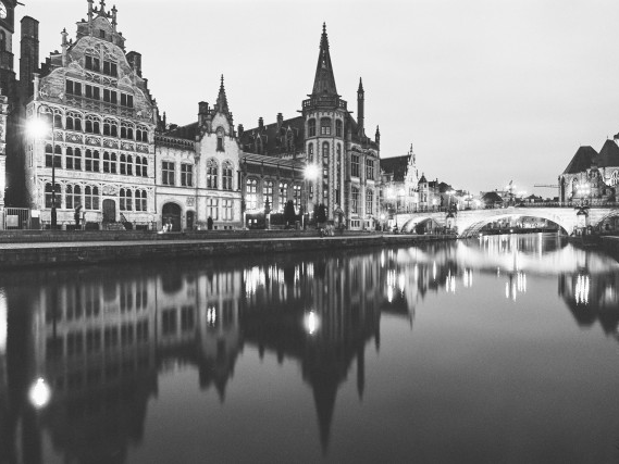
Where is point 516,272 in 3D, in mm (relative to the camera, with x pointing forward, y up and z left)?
(25161, -2512, -12930)

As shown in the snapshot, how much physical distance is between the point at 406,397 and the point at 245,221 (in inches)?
1780

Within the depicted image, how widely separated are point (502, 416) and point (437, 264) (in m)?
24.6

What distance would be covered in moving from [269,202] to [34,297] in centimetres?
3724

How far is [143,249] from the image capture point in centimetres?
2537

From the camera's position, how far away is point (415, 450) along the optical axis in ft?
15.5

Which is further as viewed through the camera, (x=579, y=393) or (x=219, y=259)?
(x=219, y=259)

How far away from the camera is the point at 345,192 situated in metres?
63.2

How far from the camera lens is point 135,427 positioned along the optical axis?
5211 mm

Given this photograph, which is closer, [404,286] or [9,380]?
[9,380]

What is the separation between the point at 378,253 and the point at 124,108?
2727 centimetres

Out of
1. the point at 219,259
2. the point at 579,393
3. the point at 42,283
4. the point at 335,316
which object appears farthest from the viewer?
the point at 219,259

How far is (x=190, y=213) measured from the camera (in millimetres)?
44217

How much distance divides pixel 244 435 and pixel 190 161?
138 feet

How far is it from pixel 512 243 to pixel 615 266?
1523 inches

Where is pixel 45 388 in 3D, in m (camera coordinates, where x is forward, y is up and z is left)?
(6.36, -2.40, 4.05)

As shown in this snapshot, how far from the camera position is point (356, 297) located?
15.4 meters

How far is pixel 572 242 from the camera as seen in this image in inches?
2314

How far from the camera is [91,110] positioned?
119ft

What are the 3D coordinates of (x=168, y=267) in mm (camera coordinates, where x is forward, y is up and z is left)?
(23166, -2017, 7955)

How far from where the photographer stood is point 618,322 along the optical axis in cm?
1146

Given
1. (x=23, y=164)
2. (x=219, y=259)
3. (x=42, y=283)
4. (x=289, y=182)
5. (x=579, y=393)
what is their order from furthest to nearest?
(x=289, y=182), (x=23, y=164), (x=219, y=259), (x=42, y=283), (x=579, y=393)

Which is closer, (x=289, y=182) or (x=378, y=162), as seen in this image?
(x=289, y=182)
